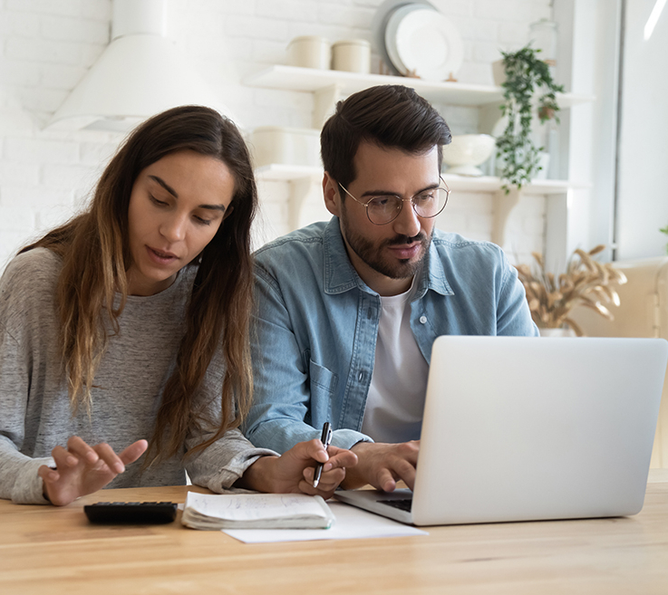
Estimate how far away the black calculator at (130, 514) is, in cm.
92.3
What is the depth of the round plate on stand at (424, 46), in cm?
312.3
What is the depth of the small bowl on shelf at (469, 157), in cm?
310.9
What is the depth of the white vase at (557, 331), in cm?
294.9
